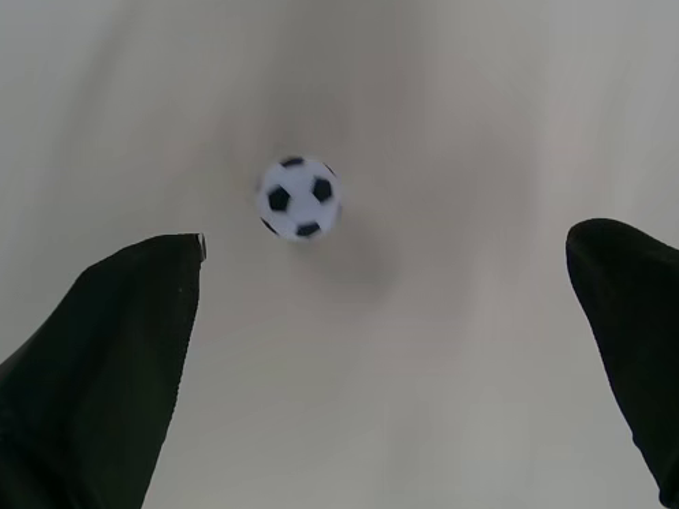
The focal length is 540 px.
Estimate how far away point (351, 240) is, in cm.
14.2
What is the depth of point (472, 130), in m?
0.157
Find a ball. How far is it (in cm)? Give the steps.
Location: (299, 199)
Edge pixels: (256, 199), (342, 199)
Size in the image = 342 - 256 = 86 px
Real size: about 2.2 cm
Distance from the camera = focal length * real size / size in the image = 540 * 2.2 / 86 = 13.8 cm
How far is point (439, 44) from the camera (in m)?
0.165
